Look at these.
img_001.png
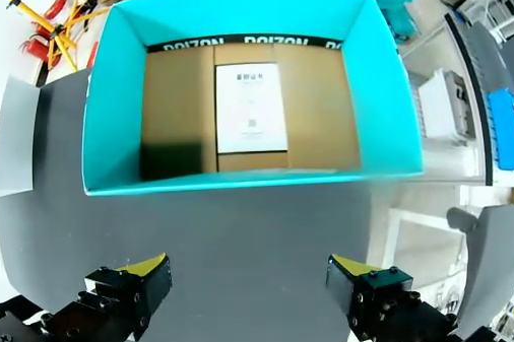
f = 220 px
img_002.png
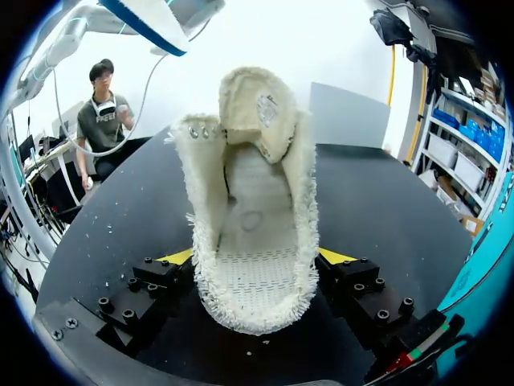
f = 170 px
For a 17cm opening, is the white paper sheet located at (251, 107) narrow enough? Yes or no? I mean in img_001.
Yes
